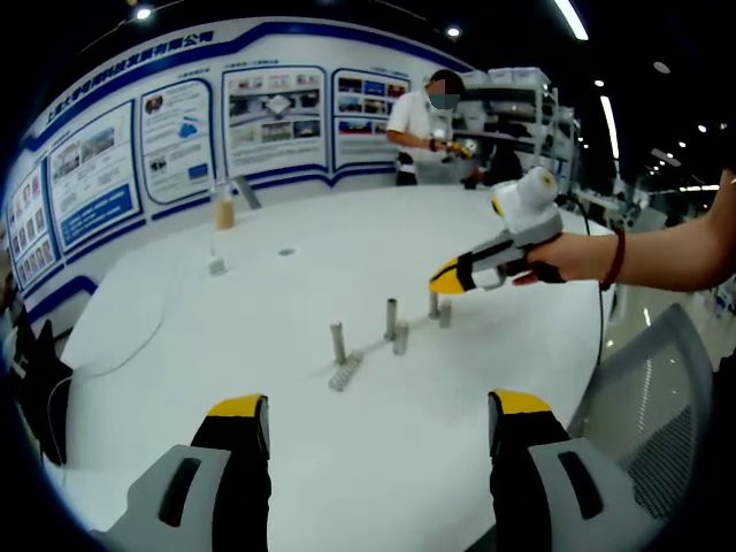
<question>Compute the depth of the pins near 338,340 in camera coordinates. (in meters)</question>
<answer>0.252 m</answer>
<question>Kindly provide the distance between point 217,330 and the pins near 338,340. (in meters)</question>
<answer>0.210 m</answer>
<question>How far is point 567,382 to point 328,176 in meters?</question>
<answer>2.435 m</answer>
